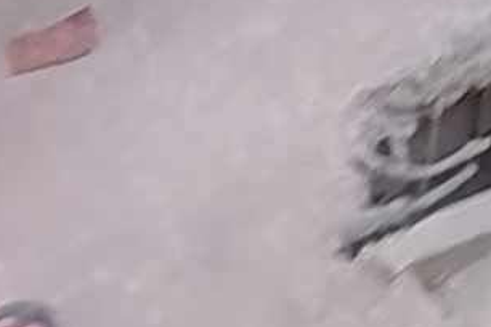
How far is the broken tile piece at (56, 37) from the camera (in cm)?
133.3
